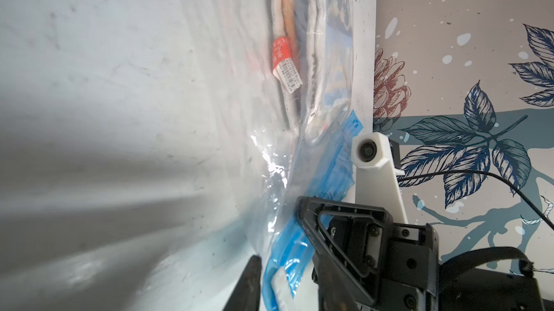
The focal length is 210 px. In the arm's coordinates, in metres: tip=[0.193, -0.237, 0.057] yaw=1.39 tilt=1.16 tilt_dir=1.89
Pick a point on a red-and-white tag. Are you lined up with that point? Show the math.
Red-and-white tag: pixel (285, 72)
Spot straight below the gripper: (215, 243)
Offset right in the picture ≈ 0.049 m
Offset up in the picture ≈ 0.095 m
Picture right, in the arm's axes = (cos(yaw), sin(yaw)) = (cos(1.39), sin(1.39)) = (0.180, 0.984)
Picture up, in the arm's axes = (-sin(yaw), cos(yaw)) = (-0.984, 0.180)
Move = offset right × picture right + offset up × picture up = 0.049 × (0.180, 0.984) + 0.095 × (-0.984, 0.180) = (-0.085, 0.065) m
Goal = tip + move = (0.193, -0.237) + (-0.085, 0.065) = (0.108, -0.172) m
Distance to move = √((-0.085)² + 0.065²) = 0.107 m
Lined up (within 0.02 m)? 0.107 ≥ 0.02, so no
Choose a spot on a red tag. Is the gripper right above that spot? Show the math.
Red tag: pixel (281, 51)
Spot straight below the gripper: (215, 243)
Offset right in the picture ≈ 0.045 m
Offset up in the picture ≈ 0.108 m
Picture right, in the arm's axes = (cos(yaw), sin(yaw)) = (cos(1.39), sin(1.39)) = (0.180, 0.984)
Picture up, in the arm's axes = (-sin(yaw), cos(yaw)) = (-0.984, 0.180)
Move = offset right × picture right + offset up × picture up = 0.045 × (0.180, 0.984) + 0.108 × (-0.984, 0.180) = (-0.098, 0.064) m
Goal = tip + move = (0.193, -0.237) + (-0.098, 0.064) = (0.095, -0.173) m
Distance to move = √((-0.098)² + 0.064²) = 0.117 m
Lined up (within 0.02 m)? 0.117 ≥ 0.02, so no
